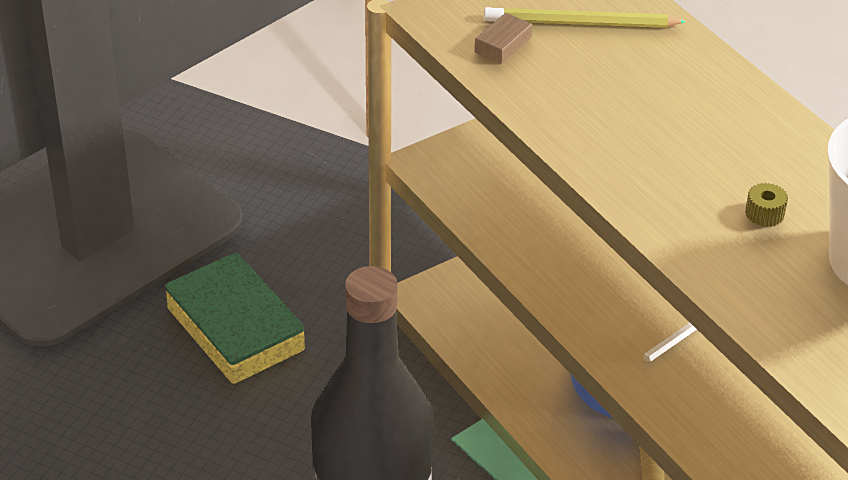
(1) Could you estimate how far the gear at (766, 204) is from the camera?
Solution: 117cm
(2) Could you estimate how far the block at (503, 38) is from the camera?
Solution: 129cm
(3) Could you estimate how far the sponge at (235, 317) is from the camera?
Solution: 148cm
